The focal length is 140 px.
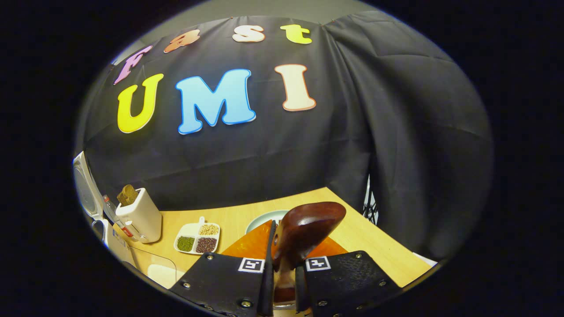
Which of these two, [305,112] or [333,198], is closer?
[333,198]

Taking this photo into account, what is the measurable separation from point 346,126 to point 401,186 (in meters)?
0.451

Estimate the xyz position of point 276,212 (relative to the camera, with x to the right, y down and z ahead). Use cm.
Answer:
(-2.3, 18.9, 43.2)

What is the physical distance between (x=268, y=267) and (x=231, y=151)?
0.568m

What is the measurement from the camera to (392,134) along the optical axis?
51.3 centimetres

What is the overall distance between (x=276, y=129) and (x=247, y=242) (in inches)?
22.34

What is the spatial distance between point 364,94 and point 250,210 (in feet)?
2.712

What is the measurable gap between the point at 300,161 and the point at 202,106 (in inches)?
20.94

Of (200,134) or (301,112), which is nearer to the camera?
(200,134)

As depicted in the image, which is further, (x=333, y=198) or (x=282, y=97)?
(x=282, y=97)

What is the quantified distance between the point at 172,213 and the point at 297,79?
93.4 centimetres

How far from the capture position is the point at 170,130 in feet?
1.526

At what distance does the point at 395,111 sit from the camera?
1.562 ft

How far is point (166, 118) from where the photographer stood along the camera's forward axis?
0.443m

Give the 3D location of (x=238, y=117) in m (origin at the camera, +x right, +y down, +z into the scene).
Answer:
(-0.193, -0.213, 0.559)

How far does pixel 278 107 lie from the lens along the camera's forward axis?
0.594m

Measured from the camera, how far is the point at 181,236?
1.013 ft

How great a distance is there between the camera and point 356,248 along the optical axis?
26.1cm

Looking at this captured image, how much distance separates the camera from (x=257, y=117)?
58.1cm

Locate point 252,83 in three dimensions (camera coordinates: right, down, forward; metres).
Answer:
(-0.142, -0.400, 0.541)

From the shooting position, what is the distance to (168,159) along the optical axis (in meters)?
0.486
